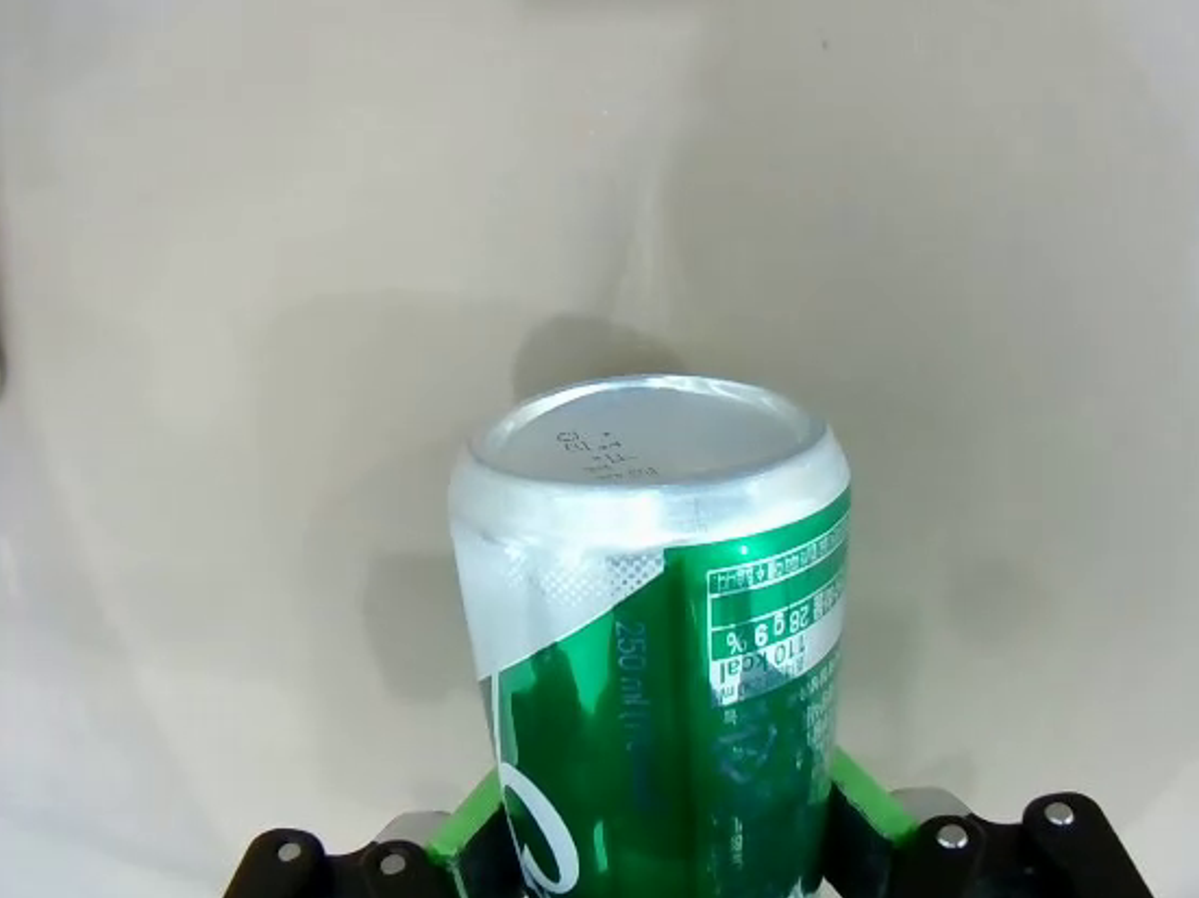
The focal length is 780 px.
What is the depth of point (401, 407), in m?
0.131
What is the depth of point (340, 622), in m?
0.156
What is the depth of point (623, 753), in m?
0.085
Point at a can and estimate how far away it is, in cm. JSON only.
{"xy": [653, 522], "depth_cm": 7.6}
